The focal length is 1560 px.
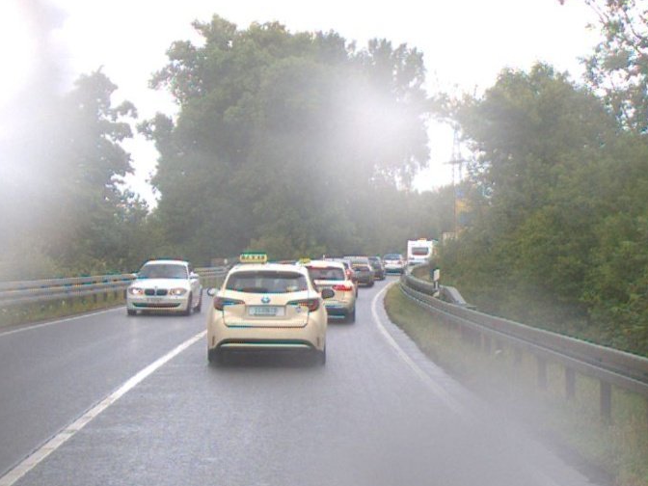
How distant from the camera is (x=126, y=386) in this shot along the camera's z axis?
18.7 meters

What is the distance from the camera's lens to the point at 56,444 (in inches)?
507

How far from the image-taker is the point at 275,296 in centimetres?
2209

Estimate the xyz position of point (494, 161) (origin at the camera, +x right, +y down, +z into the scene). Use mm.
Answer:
(6018, -2765, 55286)

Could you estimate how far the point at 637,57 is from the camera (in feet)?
126

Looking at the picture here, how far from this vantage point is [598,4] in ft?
121

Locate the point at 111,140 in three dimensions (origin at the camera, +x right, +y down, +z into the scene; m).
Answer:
(-8.14, -3.74, 59.49)

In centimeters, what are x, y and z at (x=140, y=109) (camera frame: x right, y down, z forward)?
(-711, -493, 6027)

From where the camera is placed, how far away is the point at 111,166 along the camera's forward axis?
6073cm

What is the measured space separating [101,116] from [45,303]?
19.8 meters

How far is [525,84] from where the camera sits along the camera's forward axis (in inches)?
2232

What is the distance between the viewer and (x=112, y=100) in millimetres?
60245

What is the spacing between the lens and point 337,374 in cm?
2103
